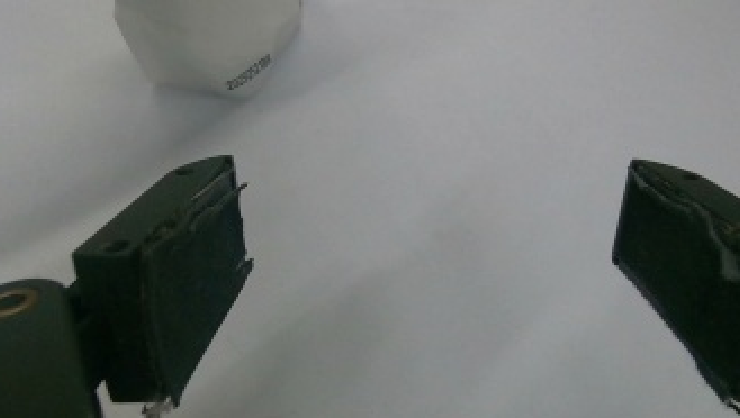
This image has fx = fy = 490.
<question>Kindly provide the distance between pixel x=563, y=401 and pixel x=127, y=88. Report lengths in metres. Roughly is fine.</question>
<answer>0.18</answer>
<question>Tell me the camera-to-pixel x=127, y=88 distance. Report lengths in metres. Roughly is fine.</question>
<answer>0.18</answer>
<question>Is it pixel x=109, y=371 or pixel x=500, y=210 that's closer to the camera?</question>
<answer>pixel x=109, y=371</answer>
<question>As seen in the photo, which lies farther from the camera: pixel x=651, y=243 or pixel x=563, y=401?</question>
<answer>pixel x=563, y=401</answer>
